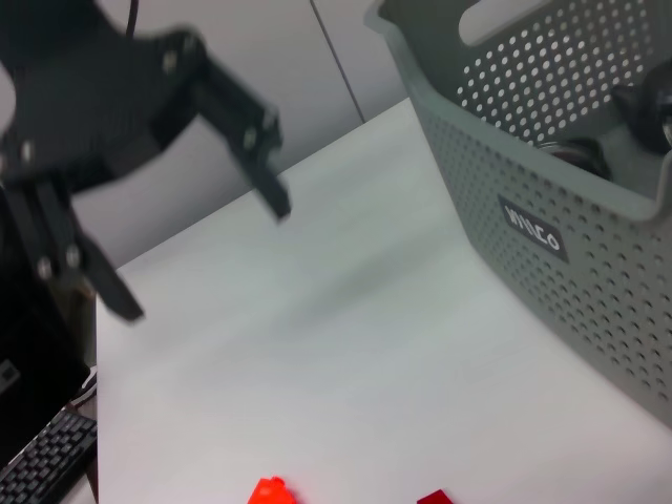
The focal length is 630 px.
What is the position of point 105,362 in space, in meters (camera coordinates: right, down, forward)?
(-0.216, 0.098, 0.585)

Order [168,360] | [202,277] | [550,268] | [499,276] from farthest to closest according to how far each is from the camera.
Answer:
[202,277] > [168,360] > [499,276] > [550,268]

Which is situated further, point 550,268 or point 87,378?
point 87,378

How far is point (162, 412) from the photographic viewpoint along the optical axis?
49.5 cm

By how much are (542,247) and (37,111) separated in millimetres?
254

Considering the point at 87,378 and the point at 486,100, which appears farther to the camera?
the point at 87,378

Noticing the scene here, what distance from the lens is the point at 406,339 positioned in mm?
442

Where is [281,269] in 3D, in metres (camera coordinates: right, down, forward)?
(-0.055, 0.013, 0.579)

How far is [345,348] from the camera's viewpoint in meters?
0.46

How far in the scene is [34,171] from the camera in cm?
29.7

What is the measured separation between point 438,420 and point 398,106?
45.4 centimetres

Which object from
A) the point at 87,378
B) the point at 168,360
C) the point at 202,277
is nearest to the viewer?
the point at 168,360

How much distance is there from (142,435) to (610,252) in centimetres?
36.8

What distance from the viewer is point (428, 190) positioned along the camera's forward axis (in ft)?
1.89

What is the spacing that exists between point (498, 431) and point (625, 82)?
30.9 centimetres

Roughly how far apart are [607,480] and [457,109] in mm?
199

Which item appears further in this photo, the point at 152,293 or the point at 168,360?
the point at 152,293

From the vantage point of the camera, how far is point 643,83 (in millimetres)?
479

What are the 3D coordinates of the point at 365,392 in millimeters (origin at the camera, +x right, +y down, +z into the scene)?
(16, 90, 421)

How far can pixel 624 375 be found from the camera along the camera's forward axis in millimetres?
323

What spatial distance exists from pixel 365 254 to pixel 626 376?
25.9 cm

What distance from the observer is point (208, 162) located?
74.0 centimetres

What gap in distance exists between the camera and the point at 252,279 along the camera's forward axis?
0.59m
